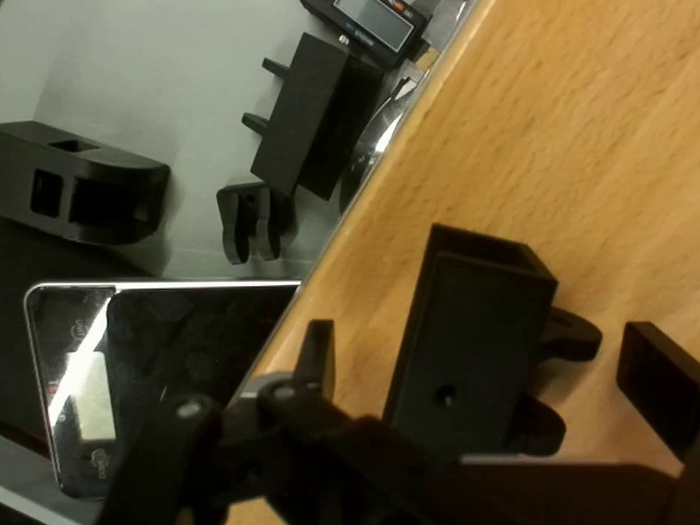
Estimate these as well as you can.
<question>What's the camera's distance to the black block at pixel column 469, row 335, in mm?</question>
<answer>138 mm or so.</answer>
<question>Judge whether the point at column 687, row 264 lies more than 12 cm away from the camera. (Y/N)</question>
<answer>Y.</answer>
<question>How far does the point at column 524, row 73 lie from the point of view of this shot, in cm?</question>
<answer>The depth is 15.0 cm.</answer>
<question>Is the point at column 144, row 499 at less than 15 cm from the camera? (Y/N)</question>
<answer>Y.</answer>
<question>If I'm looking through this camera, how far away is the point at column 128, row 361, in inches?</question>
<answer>Its depth is about 12.6 in.</answer>
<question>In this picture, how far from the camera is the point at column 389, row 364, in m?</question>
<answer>The point at column 389, row 364 sits about 0.182 m away.</answer>
